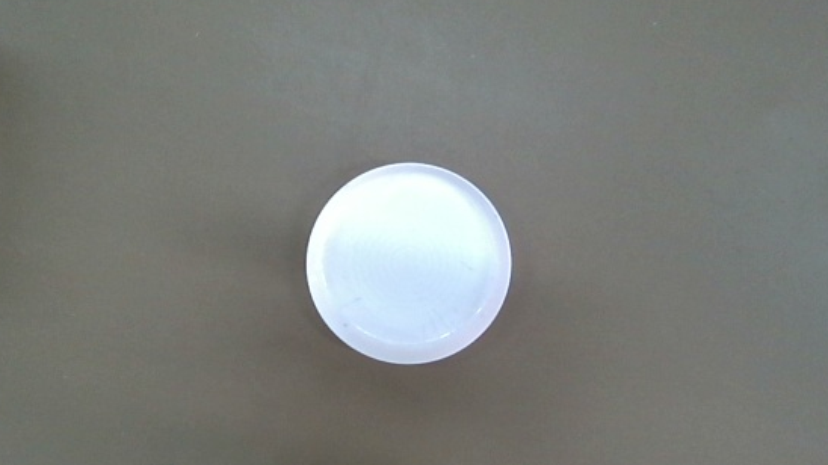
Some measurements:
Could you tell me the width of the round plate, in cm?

18.5

